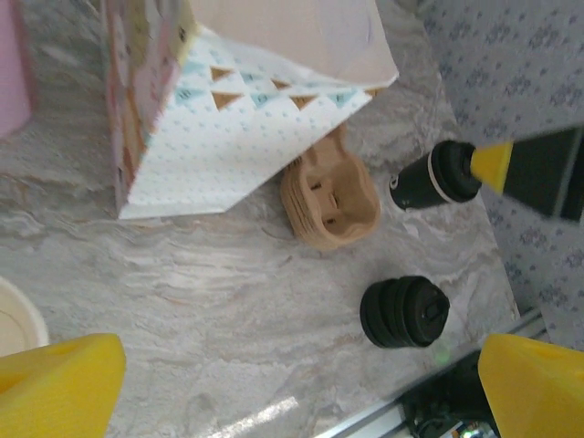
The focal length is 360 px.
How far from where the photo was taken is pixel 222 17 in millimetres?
137

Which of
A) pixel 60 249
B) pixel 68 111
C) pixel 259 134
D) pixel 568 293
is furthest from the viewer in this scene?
pixel 568 293

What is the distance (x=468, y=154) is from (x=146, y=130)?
1.347ft

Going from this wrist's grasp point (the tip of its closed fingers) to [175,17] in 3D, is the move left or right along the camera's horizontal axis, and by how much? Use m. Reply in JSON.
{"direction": "left", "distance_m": 0.050}

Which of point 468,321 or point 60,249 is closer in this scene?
point 60,249

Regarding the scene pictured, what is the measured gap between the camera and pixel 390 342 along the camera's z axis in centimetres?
44.8

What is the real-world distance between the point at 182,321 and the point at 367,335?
0.785 ft

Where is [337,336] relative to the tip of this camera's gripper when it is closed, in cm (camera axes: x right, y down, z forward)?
(4.9, 11.0, 35.2)

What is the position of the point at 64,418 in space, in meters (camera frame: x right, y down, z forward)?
(-0.047, 0.040, 0.072)

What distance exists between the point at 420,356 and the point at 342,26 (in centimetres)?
46.8

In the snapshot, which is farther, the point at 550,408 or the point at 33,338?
the point at 33,338

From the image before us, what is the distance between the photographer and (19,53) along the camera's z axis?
0.865 feet

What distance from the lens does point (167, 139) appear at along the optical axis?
212mm

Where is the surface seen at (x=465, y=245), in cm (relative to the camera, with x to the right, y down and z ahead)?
(30.0, 4.7, 63.0)

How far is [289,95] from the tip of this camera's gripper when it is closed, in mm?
144

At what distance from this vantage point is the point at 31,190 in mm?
318

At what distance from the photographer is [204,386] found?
0.351 meters

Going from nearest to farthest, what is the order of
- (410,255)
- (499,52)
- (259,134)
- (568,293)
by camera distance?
(259,134) < (410,255) < (568,293) < (499,52)

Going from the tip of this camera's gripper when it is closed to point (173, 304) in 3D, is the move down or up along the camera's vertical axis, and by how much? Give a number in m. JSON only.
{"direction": "down", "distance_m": 0.050}

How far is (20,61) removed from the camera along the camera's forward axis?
0.887ft

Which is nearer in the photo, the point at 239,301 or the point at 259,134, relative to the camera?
the point at 259,134

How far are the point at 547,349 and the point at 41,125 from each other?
409 mm

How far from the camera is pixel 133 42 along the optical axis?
0.215m

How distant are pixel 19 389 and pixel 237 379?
334mm

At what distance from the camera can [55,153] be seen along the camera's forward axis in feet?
1.100

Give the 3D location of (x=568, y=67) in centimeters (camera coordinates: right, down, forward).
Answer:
(47.6, -26.6, 61.8)

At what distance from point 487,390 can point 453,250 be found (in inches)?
22.08
